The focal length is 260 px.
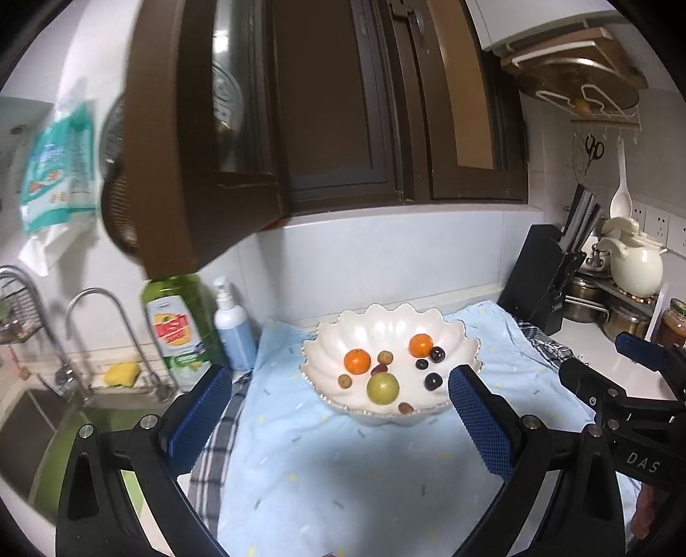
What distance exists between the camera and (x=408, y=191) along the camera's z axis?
55.9cm

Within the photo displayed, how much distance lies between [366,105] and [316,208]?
0.958 ft

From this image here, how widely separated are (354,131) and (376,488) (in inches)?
26.50

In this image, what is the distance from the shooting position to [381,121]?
1.746 feet

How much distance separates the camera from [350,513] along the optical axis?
214mm

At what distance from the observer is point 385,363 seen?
1.435ft

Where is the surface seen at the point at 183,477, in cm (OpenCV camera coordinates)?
(-21.3, 25.3, 24.4)

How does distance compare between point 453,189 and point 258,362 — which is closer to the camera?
point 258,362

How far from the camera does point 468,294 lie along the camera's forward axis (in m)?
0.576

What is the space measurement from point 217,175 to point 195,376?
0.341 meters

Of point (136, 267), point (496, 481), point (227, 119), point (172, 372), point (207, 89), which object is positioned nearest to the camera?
point (207, 89)

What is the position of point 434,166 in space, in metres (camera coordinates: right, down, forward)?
(0.212, -0.279, 0.517)

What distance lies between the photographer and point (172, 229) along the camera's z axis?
156 millimetres

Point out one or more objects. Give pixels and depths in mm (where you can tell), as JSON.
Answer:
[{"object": "green fruit", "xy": [382, 387], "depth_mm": 351}, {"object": "sink", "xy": [38, 423]}, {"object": "white scalloped bowl", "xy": [388, 330], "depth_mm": 506}, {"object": "light blue towel", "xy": [343, 471], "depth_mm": 268}]

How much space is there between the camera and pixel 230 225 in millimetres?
227

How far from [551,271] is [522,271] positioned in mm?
85

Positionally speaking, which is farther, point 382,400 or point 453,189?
point 453,189

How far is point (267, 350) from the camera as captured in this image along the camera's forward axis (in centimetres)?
47.4
